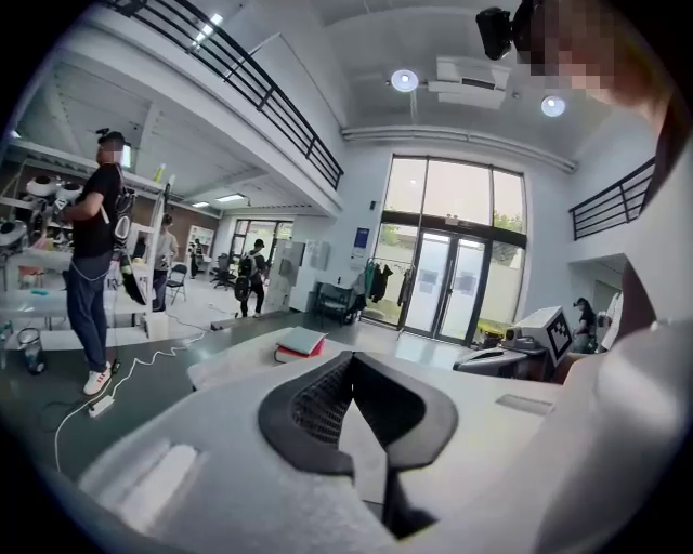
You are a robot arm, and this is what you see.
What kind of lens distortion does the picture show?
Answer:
Wide-angle fisheye distortion with dark corners
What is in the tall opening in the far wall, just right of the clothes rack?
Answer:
It is a set of glass double doors with dark frames.
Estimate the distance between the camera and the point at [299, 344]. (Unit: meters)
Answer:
0.64 meters
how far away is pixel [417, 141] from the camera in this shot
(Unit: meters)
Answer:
3.27 meters
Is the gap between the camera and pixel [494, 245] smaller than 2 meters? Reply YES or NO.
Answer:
NO
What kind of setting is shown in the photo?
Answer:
A large indoor workspace or lab
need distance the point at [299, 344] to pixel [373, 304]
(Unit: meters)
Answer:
3.27 meters
